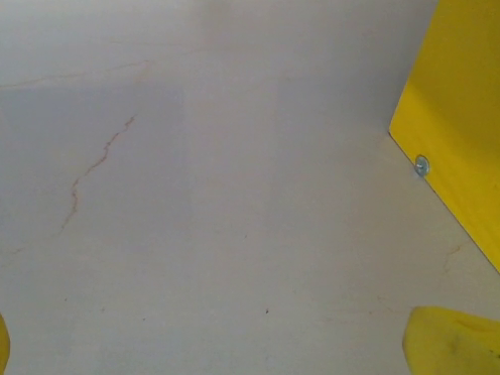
- How far is the screw at column 419, row 166 from me, looking through this camera?
[A] 33 cm
[B] 21 cm
[C] 8 cm
[D] 13 cm
- [B]
- Looking at the image, how far left or right of the fingertips is the screw at column 419, row 166?
[A] left 12 cm
[B] right 12 cm
- [B]
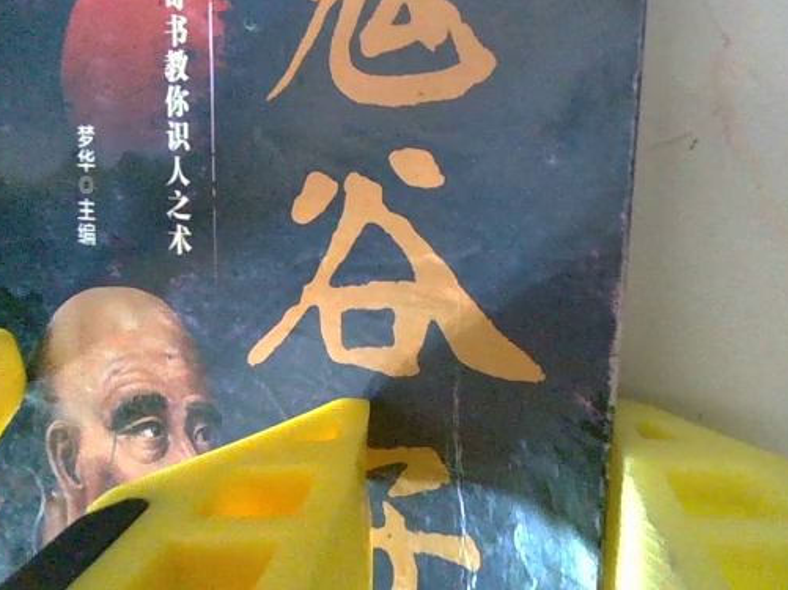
- How far is the cover at column 389, row 118 from me, looking through this camera?
[A] 18 cm
[B] 9 cm
- [B]
